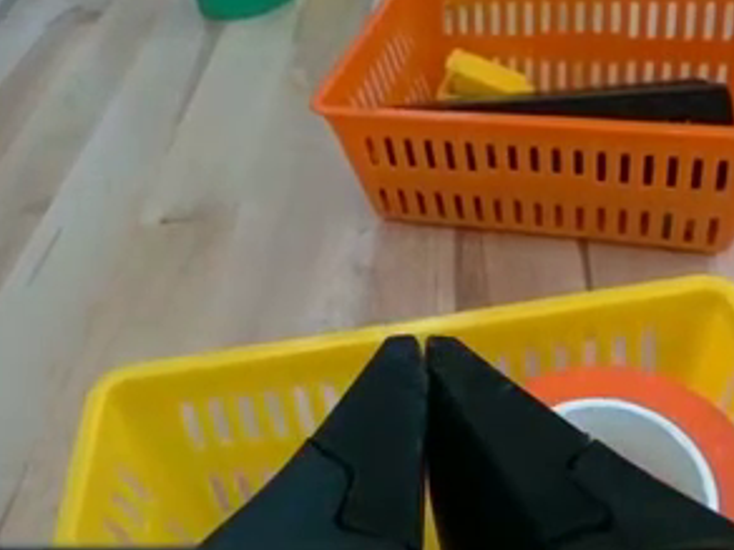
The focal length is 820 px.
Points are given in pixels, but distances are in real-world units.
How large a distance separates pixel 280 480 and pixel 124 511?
132 millimetres

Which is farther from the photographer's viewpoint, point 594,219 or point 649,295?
point 594,219

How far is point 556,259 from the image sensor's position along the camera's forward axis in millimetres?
281

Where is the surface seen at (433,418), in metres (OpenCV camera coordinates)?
(0.007, 0.016, 0.091)

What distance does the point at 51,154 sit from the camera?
38.9 cm

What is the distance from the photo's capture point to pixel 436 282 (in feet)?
0.928

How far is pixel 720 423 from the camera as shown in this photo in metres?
0.166

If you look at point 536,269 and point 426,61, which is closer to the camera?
point 536,269

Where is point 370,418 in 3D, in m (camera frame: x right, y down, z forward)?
(0.000, 0.014, 0.081)

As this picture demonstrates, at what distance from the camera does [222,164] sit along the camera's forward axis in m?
0.358

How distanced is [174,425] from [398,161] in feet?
0.405

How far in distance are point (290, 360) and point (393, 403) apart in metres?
0.105

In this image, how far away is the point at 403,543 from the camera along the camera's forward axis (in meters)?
0.060

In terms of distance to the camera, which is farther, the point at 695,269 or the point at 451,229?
the point at 451,229

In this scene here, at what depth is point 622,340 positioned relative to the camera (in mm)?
193

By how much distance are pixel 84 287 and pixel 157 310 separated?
0.037m

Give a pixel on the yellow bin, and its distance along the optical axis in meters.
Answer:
[164,430], 0.200 meters

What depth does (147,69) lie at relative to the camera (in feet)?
1.447
